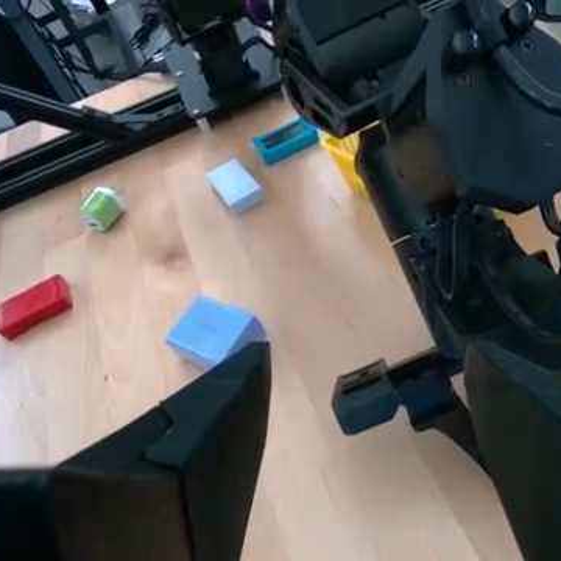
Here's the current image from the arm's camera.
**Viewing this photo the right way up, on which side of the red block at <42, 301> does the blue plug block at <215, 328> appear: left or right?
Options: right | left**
right

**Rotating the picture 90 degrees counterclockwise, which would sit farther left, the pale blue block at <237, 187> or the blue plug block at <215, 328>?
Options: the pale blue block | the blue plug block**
the pale blue block

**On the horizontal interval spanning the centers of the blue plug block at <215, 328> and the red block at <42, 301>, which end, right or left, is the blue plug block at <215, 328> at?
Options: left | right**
right

